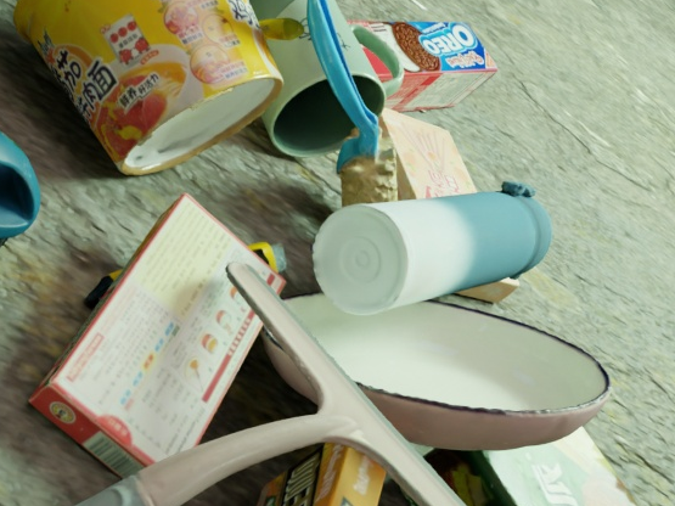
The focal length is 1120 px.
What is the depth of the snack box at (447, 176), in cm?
84.7
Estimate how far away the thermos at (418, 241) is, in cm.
71.2
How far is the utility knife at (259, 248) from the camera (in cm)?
63.9
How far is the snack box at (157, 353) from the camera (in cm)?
56.9
